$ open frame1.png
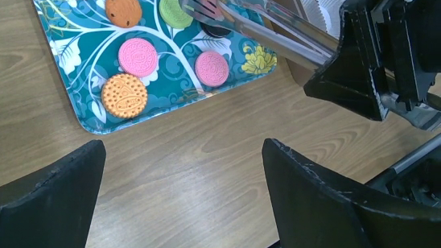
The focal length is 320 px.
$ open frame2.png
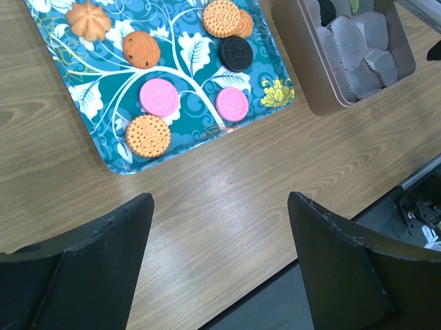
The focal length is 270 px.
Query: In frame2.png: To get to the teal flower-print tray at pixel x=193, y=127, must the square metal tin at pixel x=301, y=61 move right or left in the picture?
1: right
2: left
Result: 2
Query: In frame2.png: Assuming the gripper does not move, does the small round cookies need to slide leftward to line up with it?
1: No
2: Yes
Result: 1
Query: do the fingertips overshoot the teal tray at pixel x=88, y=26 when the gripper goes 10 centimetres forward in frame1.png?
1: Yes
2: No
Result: 2
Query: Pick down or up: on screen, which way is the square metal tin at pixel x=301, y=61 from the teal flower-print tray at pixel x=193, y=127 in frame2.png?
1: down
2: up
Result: 2
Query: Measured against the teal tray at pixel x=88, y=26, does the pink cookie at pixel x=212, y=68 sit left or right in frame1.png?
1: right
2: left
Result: 1
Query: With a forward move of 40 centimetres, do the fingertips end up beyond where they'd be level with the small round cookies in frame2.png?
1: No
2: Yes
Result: 2
